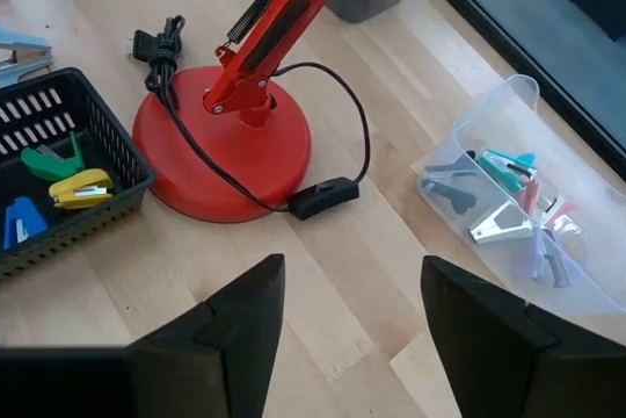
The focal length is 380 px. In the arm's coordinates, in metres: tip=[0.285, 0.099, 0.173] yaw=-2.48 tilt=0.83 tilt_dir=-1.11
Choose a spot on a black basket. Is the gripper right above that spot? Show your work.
Black basket: at (26, 115)
Going straight down, the gripper lands at: (280, 344)
Offset right in the image ≈ -0.196 m
Offset up in the image ≈ 0.146 m
Image right, in the arm's axes = (cos(yaw), sin(yaw)) = (cos(-2.48), sin(-2.48)) = (-0.789, -0.614)
Image up, in the arm's axes = (-sin(yaw), cos(yaw)) = (0.614, -0.789)
Move = offset right · image right + offset up · image up = -0.196 · (-0.789, -0.614) + 0.146 · (0.614, -0.789) = (0.244, 0.005) m
New position = tip + move = (0.285, 0.099) + (0.244, 0.005) = (0.529, 0.104) m
Length of the move = √(0.244² + 0.005²) = 0.244 m
Lined up (within 0.02 m)? 0.244 ≥ 0.02, so no
